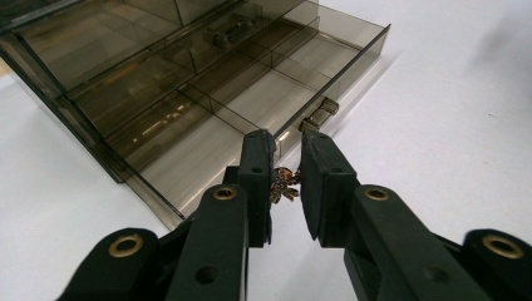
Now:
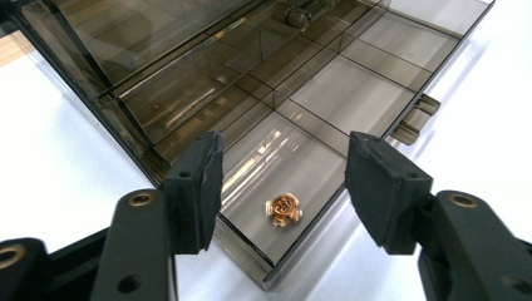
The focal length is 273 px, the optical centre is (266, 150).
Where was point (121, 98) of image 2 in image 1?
[73, 99]
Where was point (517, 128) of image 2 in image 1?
[403, 123]
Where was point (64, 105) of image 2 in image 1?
[40, 115]
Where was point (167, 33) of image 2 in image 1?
[109, 53]
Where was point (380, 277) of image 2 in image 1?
[280, 236]
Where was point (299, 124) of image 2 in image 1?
[233, 126]
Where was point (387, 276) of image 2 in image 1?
[285, 235]
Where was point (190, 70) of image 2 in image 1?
[131, 80]
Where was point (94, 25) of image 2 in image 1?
[50, 48]
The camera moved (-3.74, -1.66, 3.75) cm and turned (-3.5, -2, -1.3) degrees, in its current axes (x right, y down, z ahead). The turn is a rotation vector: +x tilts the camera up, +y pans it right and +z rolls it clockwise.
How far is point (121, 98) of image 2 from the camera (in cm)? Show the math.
Same point in image 1: (73, 99)
Lens distortion: small
Without the rotation = (73, 99) rotated by (3.5, 2, 1.3) degrees = (86, 79)
Parallax in x = 86 − 121 = -35 px
Pixels from centre = 86 − 266 = -180 px
Depth = (focal length × move right − pixels from centre × move ahead) / parallax = (273 × (-3.74) − (-180) × 3.75) / (-35) = (-1021.02 − (-675)) / (-35) = -346.02 / (-35) = 9.9 cm
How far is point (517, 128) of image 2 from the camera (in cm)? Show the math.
Same point in image 1: (403, 123)
Lens distortion: small
Without the rotation = (403, 123) rotated by (3.5, 2, 1.3) degrees = (417, 109)
Parallax in x = 417 − 517 = -100 px
Pixels from centre = 417 − 266 = 151 px
Depth = (focal length × move right − pixels from centre × move ahead) / parallax = (273 × (-3.74) − 151 × 3.75) / (-100) = (-1021.02 − 566.25) / (-100) = -1587.27 / (-100) = 15.9 cm
